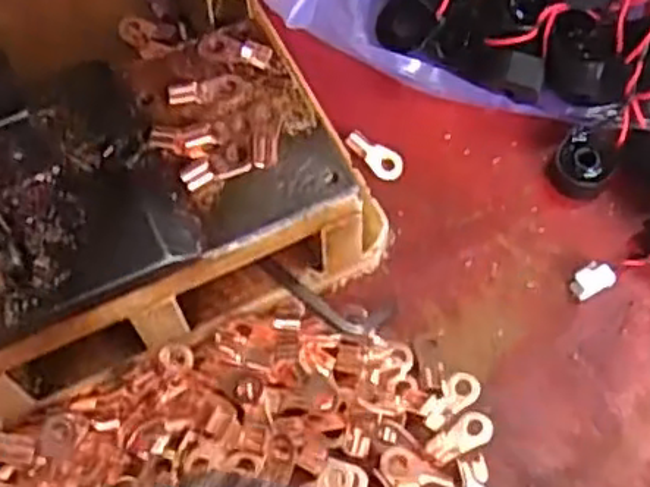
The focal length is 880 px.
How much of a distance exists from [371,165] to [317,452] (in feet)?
0.39

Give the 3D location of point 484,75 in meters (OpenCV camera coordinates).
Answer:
(0.067, -0.070, 0.364)

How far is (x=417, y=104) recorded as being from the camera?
0.38 metres

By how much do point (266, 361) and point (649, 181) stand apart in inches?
6.70

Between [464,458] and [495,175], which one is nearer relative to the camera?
[464,458]

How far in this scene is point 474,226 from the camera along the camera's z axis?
0.35 m

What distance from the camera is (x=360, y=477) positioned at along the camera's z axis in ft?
1.00

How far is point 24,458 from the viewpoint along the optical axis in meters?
0.30

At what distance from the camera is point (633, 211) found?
1.145 ft

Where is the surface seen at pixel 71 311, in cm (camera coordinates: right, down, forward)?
(-7.5, 2.0, 26.4)

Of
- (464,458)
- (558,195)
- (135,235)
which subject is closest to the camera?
(135,235)

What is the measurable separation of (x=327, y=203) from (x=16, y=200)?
96 mm

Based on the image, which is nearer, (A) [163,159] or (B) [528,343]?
(A) [163,159]

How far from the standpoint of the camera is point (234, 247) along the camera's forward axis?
0.918 ft

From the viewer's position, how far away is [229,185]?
0.29 meters

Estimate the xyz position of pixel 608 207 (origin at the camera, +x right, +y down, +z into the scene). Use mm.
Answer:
(114, -14, 350)

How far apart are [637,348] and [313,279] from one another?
0.12m

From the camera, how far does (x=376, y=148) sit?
363 mm

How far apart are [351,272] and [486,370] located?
64 mm

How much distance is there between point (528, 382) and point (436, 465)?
0.05 m

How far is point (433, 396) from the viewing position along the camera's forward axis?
1.029ft

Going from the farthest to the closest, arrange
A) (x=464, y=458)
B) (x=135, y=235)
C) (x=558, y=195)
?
(x=558, y=195) → (x=464, y=458) → (x=135, y=235)
